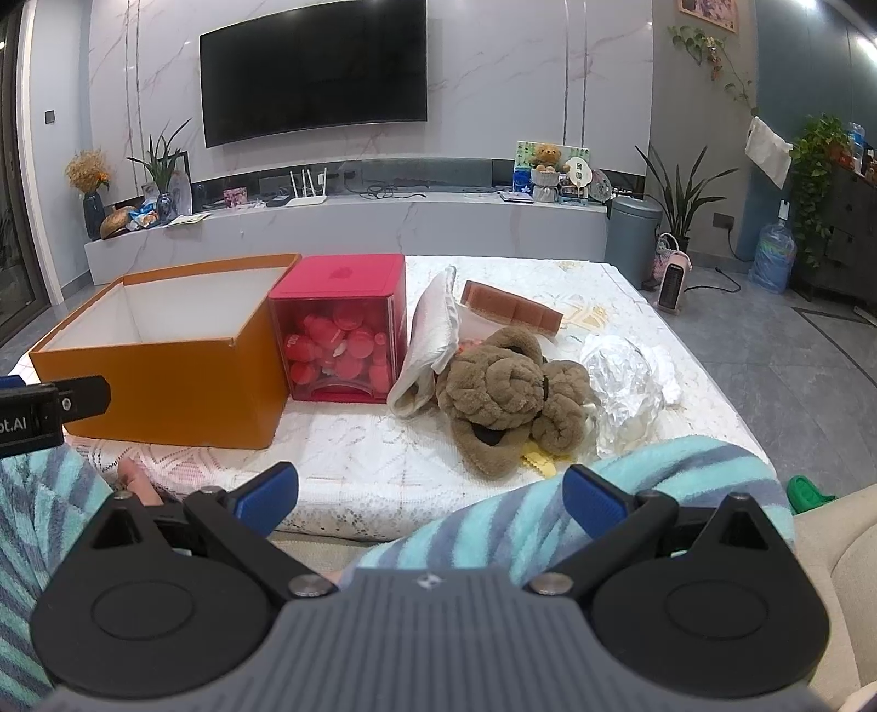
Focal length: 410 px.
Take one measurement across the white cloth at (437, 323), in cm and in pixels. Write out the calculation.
True size ≈ 14.9 cm
Edge pixels: (409, 416), (455, 269)
Size in pixels = sqrt((455 - 409)^2 + (416 - 269)^2) = 154 px
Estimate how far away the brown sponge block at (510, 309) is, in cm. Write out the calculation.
True size ≈ 12.4 cm
Edge pixels: (463, 293), (560, 327)
Size in pixels = sqrt((560 - 463)^2 + (327 - 293)^2) = 103 px
Depth = focal length * true size / size in pixels = 410 * 12.4 / 103 = 49.4 cm
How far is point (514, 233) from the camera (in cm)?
178.9
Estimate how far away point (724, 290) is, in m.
1.75
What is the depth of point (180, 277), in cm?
45.3
